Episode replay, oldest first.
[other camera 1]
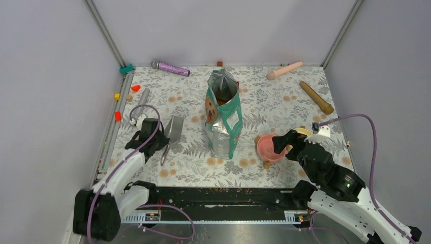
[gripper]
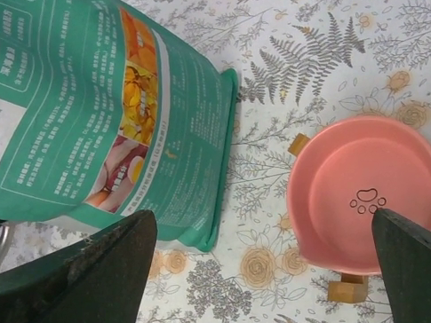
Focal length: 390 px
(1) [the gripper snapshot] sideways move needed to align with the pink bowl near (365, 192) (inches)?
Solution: right: 3.4
